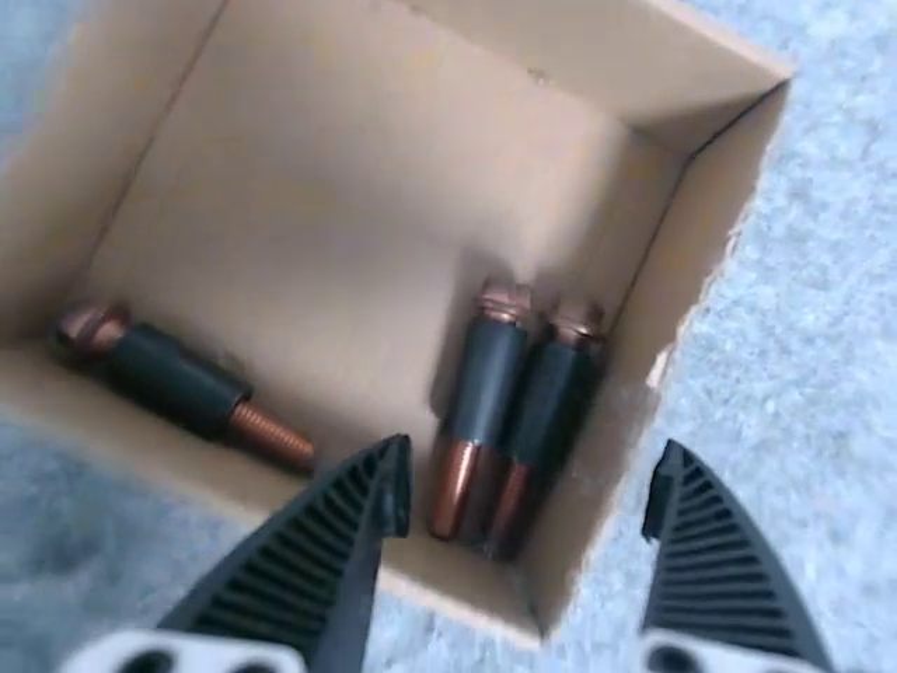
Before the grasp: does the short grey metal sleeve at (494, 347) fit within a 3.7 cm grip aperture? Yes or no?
Yes

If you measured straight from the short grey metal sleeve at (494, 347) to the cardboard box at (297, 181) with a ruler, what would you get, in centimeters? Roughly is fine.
8 cm

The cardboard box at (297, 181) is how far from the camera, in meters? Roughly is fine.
0.19 m

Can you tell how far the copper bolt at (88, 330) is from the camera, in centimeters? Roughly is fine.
17 cm

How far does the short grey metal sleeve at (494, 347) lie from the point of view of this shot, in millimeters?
176 mm

